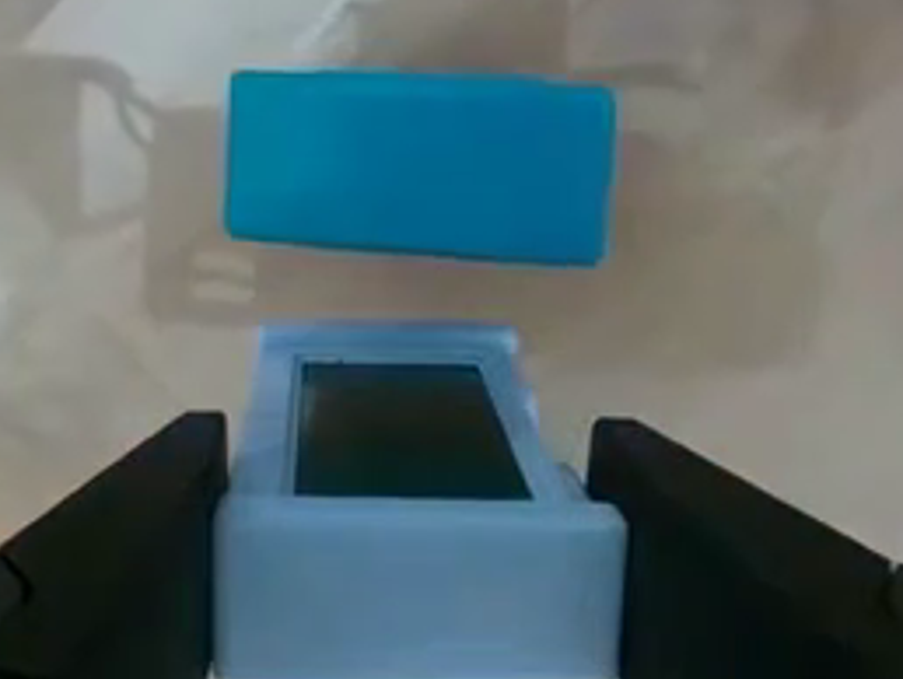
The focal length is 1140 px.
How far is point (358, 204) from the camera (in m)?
0.103
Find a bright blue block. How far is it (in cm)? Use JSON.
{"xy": [418, 169], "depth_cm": 10.2}
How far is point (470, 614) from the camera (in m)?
0.093
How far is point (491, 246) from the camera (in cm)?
10.2
